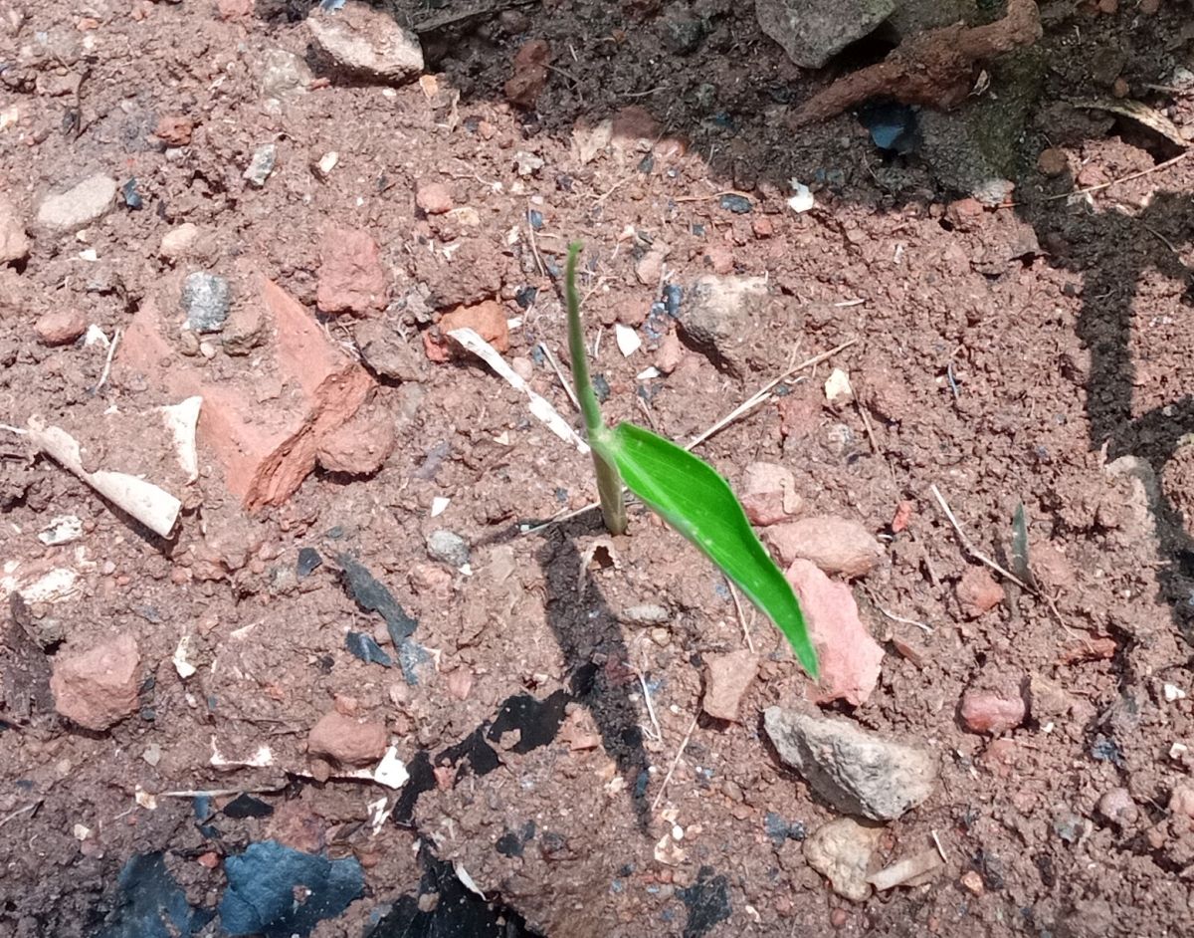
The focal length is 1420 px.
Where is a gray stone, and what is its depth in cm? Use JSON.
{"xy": [852, 764], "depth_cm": 40.0}
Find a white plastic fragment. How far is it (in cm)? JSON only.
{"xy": [108, 483], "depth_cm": 44.1}
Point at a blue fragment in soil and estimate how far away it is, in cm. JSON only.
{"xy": [375, 598], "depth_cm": 43.6}
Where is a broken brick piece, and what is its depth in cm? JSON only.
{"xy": [257, 396], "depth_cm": 45.1}
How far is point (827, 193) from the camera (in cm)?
47.9
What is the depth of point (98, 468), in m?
0.44
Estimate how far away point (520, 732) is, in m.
0.42
